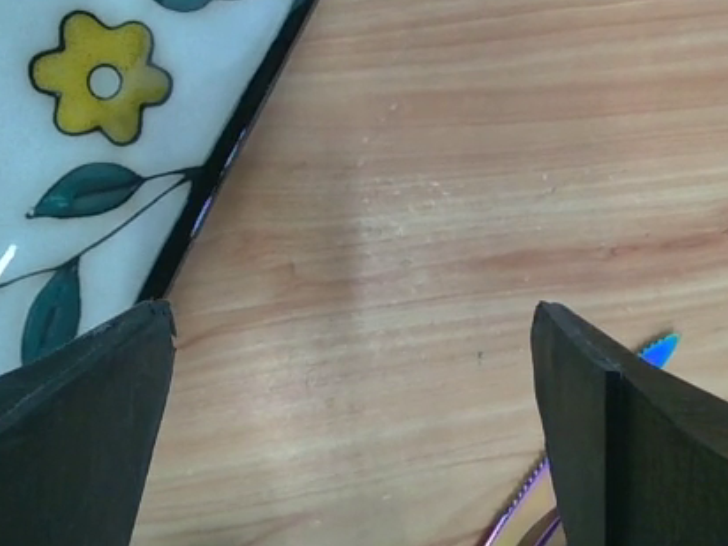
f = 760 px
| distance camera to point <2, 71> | 19 centimetres |
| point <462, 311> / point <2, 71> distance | 15 centimetres |
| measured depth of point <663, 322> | 27 centimetres |
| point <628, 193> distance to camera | 26 centimetres |
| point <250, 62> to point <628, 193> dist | 14 centimetres |
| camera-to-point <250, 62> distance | 20 centimetres |
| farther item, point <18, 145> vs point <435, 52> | point <435, 52> |
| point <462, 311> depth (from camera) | 25 centimetres |
